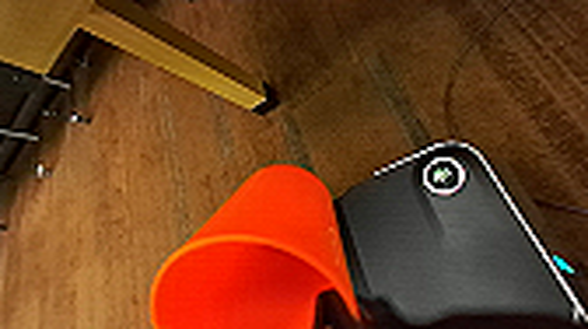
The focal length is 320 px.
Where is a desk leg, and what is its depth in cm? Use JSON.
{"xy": [120, 22], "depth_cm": 62.9}
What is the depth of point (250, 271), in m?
0.168
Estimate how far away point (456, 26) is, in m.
0.762
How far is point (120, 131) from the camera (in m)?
1.854
